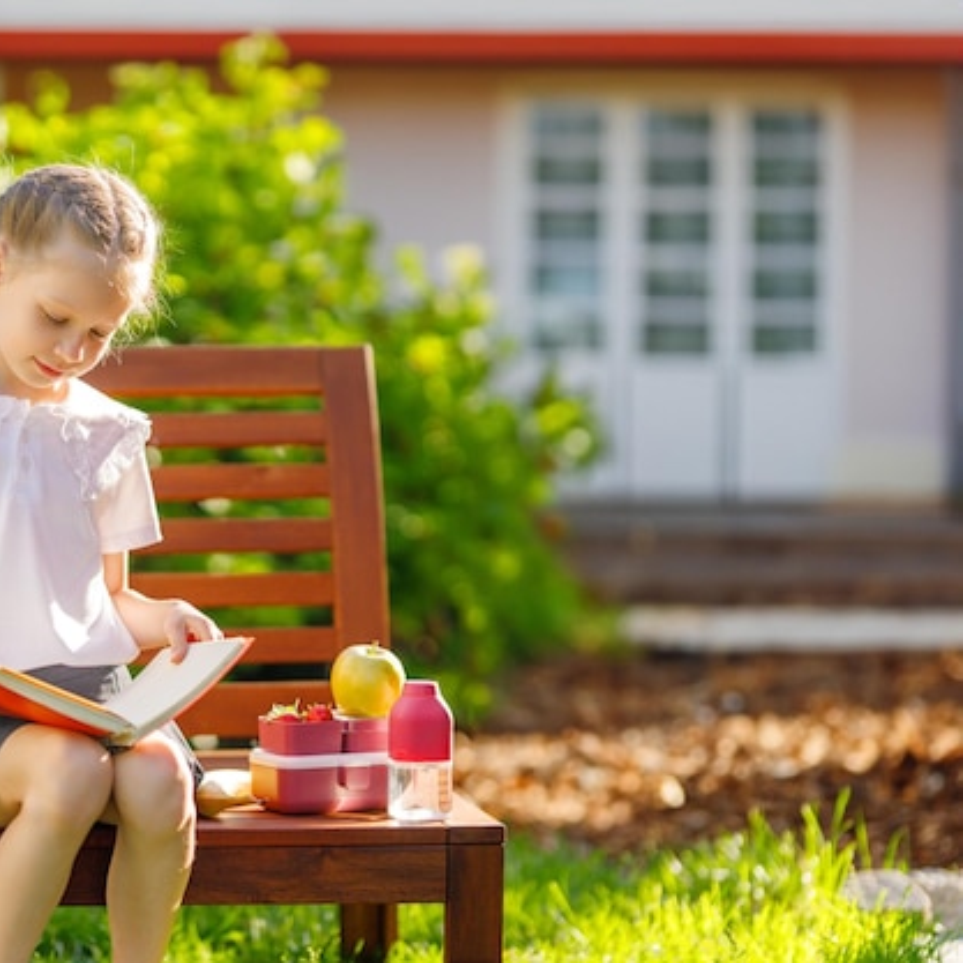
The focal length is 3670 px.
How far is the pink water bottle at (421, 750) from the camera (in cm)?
486.6
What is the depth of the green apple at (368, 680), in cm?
503.4
